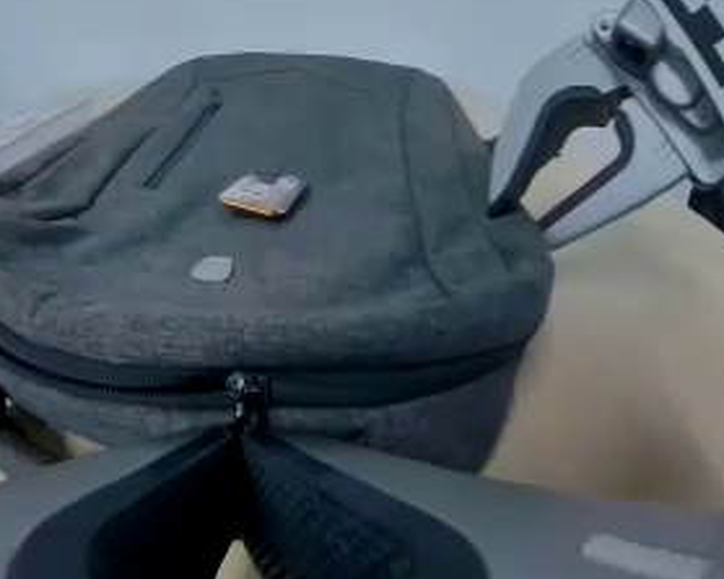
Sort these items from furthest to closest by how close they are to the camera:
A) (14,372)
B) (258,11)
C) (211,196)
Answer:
(258,11) > (211,196) > (14,372)

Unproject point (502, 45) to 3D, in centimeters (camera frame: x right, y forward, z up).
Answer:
(39.9, 93.8, 60.8)

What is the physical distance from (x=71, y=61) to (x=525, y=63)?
1184mm

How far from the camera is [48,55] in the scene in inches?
25.00

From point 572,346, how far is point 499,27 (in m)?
0.995

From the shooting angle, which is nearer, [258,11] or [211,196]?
[211,196]

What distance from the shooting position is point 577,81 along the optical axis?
20.0 centimetres

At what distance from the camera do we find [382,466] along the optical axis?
87 mm

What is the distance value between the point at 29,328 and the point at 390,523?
0.420 feet

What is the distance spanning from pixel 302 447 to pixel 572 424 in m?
0.151

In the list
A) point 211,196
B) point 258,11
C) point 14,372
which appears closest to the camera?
point 14,372

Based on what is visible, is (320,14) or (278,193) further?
(320,14)

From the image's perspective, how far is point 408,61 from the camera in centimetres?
90.7

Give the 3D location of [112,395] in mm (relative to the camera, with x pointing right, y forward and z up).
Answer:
(-82, 114, -39)

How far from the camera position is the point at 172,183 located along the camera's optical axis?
230 millimetres

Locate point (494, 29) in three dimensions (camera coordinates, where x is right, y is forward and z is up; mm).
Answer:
(375, 907, 636)

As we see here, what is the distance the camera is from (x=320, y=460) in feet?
0.290

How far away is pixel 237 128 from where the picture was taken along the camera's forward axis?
0.303 metres

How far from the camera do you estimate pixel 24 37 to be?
586 mm

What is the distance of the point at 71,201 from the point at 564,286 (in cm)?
31.8

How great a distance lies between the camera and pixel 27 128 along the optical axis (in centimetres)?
31.7

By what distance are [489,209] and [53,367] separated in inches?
9.80

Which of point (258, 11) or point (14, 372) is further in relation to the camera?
point (258, 11)
